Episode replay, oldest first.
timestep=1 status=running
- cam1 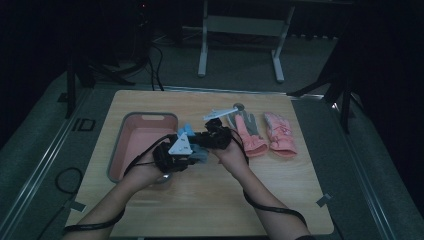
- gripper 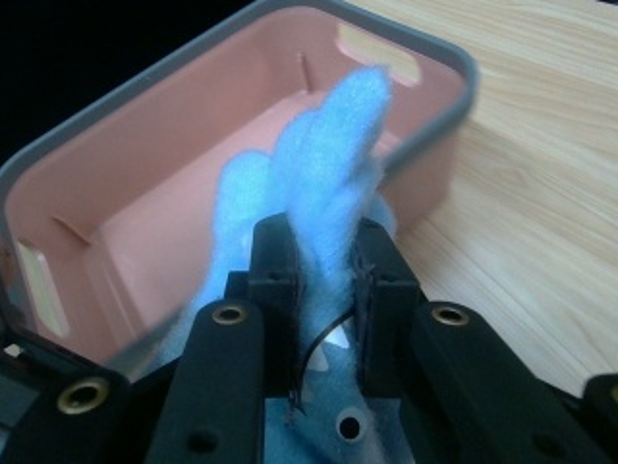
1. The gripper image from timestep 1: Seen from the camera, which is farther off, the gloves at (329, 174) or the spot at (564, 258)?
The spot at (564, 258).
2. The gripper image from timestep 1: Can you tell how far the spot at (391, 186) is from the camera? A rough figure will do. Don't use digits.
Twenty-two centimetres.
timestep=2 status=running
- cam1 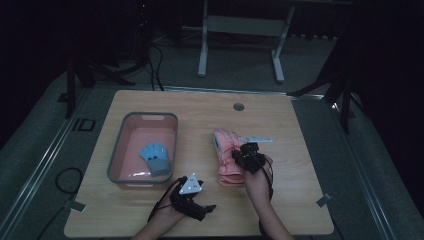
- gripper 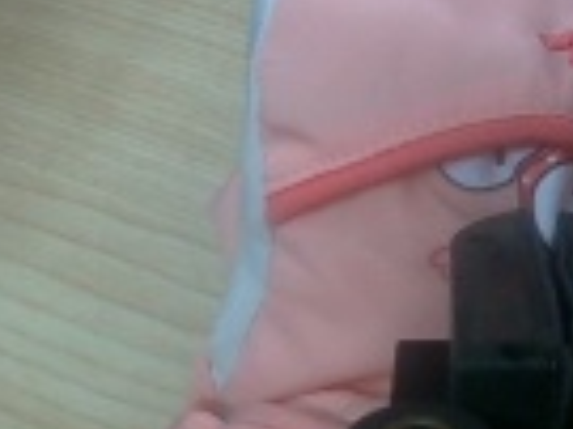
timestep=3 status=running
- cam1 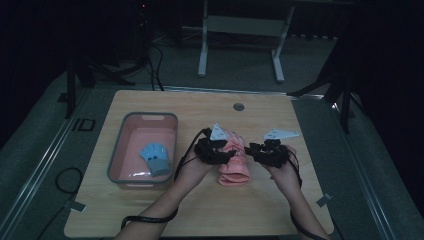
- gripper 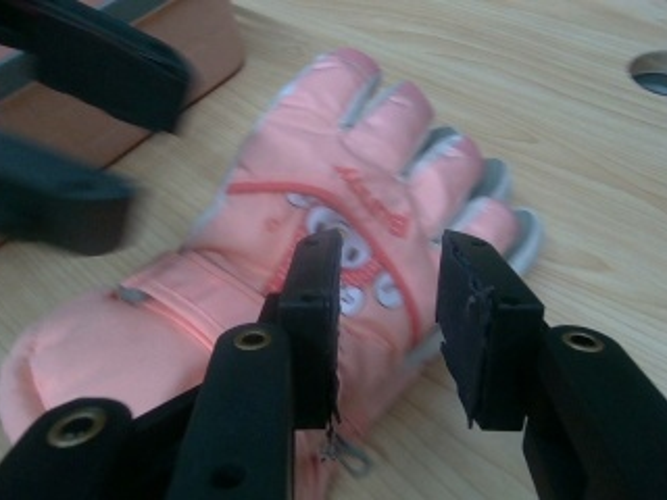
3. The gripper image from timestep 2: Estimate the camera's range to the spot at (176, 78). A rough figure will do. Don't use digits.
Twenty-four centimetres.
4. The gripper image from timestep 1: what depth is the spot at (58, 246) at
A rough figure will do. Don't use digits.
Thirty centimetres.
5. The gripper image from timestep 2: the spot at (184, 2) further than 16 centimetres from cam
Yes.
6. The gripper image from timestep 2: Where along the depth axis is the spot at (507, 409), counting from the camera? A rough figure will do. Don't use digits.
Eight centimetres.
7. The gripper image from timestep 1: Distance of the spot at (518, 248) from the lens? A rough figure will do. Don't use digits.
Twenty-six centimetres.
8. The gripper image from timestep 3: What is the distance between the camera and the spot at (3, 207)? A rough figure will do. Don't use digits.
Nine centimetres.
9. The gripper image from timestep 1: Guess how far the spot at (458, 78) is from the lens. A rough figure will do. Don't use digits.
Twenty-three centimetres.
